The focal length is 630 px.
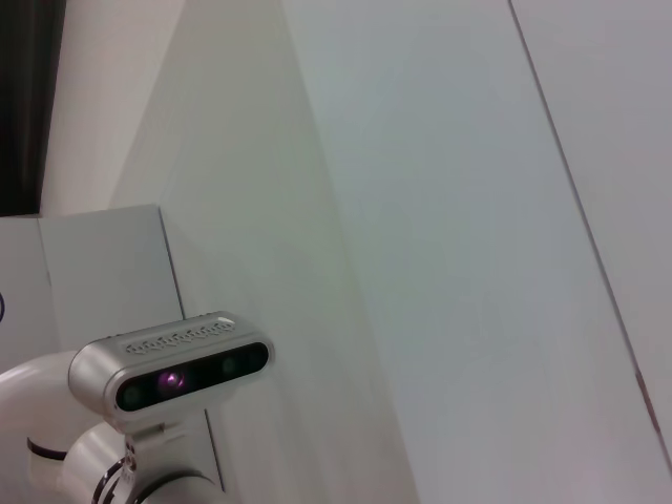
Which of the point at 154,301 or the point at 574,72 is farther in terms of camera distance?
the point at 154,301

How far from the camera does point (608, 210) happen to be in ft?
1.968

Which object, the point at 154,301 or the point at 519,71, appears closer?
the point at 519,71

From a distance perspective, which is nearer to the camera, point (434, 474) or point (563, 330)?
point (563, 330)

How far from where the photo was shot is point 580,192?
0.626 metres

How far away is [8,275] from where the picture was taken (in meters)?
1.970

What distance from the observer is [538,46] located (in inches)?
25.80

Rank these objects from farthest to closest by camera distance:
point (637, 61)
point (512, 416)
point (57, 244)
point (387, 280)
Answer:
point (57, 244) > point (387, 280) > point (512, 416) > point (637, 61)

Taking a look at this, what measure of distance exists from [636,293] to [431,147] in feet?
1.083

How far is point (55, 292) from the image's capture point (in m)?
1.991

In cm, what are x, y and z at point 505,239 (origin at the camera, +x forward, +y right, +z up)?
(71.6, 18.3, 1.6)

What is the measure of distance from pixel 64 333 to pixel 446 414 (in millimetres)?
1506

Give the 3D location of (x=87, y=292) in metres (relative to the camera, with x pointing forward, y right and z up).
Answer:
(2.008, -0.800, -0.121)

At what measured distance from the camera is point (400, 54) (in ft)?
2.816

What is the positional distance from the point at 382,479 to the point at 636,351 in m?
0.557

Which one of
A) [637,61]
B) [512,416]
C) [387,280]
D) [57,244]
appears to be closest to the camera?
[637,61]

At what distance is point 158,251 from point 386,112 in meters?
1.367

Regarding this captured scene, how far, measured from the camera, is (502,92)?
70.3 cm

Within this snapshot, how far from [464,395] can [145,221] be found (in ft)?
5.072

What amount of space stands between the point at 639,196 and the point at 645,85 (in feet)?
0.316

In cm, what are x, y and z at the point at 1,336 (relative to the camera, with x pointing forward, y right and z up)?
(192.2, -102.2, -24.7)

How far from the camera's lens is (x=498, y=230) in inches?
28.55

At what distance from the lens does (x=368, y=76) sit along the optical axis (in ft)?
3.054
